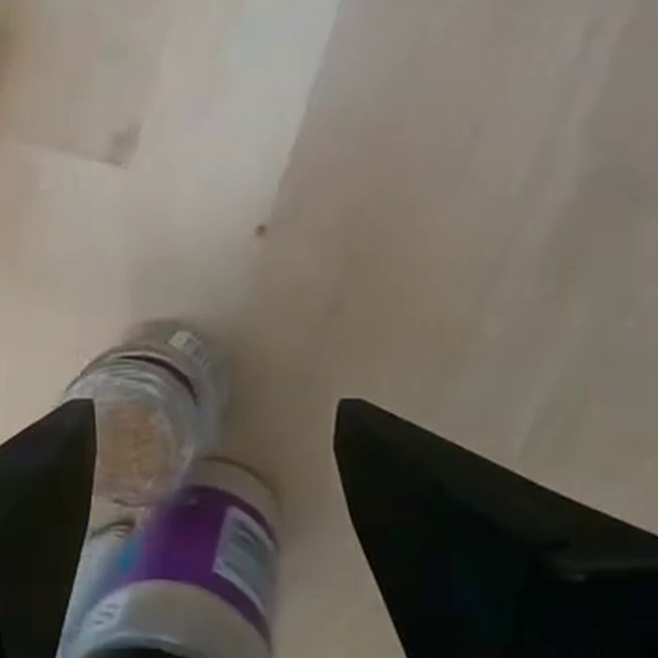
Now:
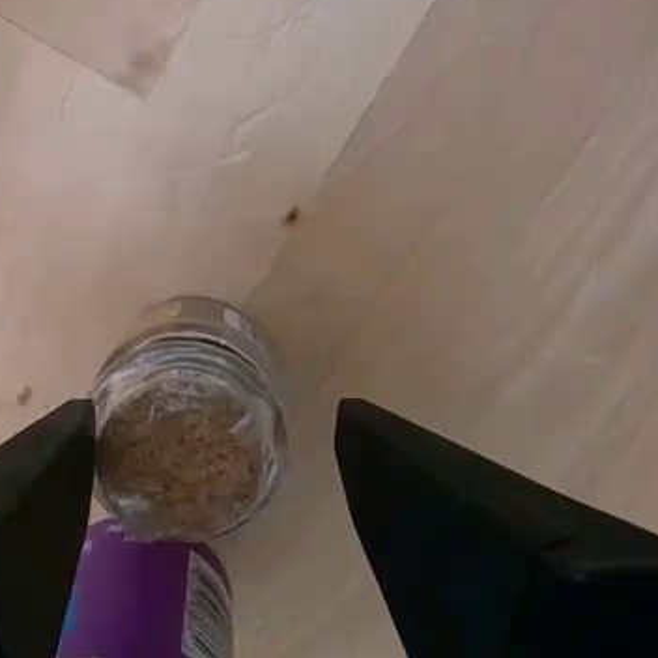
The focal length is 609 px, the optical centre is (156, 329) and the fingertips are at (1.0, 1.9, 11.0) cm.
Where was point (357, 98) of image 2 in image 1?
[286, 128]
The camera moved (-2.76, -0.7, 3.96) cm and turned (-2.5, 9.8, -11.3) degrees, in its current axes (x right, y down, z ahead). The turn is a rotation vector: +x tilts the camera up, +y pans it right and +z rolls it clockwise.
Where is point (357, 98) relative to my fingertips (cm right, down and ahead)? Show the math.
In image 1: (286, 128)
Lens distortion: small
Corrected for the turn = (286, 128) rotated by (2.5, -9.8, 11.3) degrees = (220, 123)
Parallax in x = 220 - 357 = -137 px
Pixels from centre = 220 - 156 = 64 px
Depth = (focal length · move right - pixels from centre · move ahead) / parallax = (609 · (-2.76) - 64 · 3.96) / (-137) = (-1680.84 - 253.44) / (-137) = -1934.28 / (-137) = 14.1 cm
Right of the camera = (x - centre x) · depth / focal length = (357 - 156) · 14.1 / 609 = 4.7 cm
Down from the camera = (y - centre y) · depth / focal length = (98 - 329) · 14.1 / 609 = -5.3 cm
Offset = (right, down, depth) - fingertips = (4.7, -5.3, 14.1) - (1.0, 1.9, 11.0) = (3.7, -7.2, 3.1) cm
Would closing now pinch that exact spot? no
